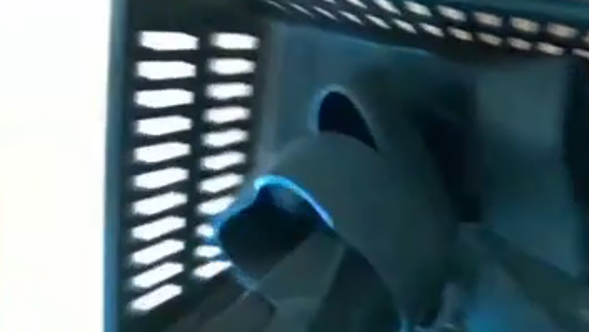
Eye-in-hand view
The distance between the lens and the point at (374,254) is 9.6 cm.
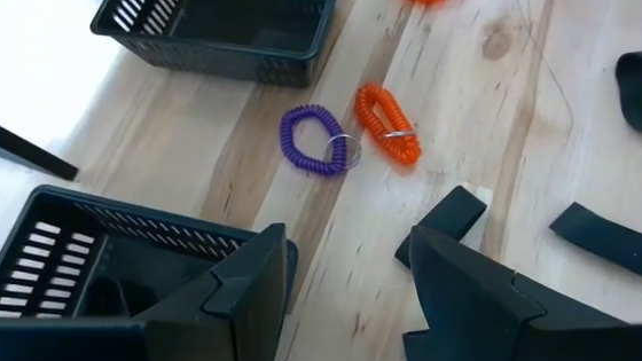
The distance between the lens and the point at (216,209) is 24.2 cm.
